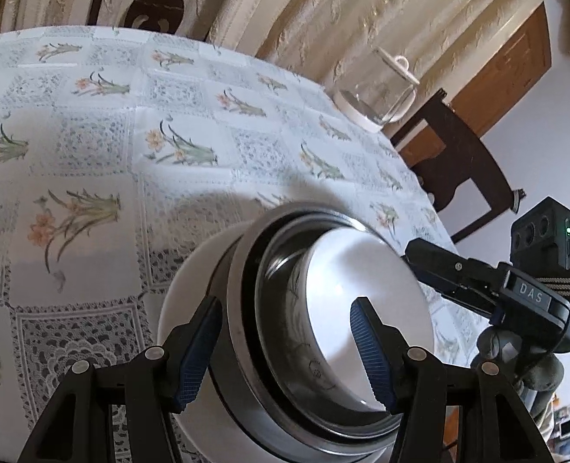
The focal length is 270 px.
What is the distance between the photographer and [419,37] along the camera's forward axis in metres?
0.727

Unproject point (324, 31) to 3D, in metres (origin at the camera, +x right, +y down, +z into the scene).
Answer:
(0.133, -0.673, 0.708)

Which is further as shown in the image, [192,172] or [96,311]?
[192,172]

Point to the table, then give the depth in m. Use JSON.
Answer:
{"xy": [110, 153], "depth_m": 0.196}

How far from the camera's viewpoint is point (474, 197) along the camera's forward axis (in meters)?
0.613

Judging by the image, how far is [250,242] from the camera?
13.6 cm

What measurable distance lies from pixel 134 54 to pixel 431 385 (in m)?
0.480

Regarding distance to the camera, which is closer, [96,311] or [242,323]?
[242,323]

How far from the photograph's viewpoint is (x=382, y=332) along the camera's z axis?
0.092m

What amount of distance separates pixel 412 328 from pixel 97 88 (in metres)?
0.394

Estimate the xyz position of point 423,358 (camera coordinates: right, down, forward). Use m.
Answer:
(0.046, 0.042, 0.073)

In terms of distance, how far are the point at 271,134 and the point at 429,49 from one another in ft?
3.164

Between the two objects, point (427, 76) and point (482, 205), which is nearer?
point (482, 205)

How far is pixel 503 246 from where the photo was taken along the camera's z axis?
1.580 meters

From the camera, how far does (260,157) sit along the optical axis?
30.7 centimetres

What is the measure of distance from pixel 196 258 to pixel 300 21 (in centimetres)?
76.6

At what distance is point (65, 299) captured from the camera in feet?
0.403

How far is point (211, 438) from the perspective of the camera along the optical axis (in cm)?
9.5
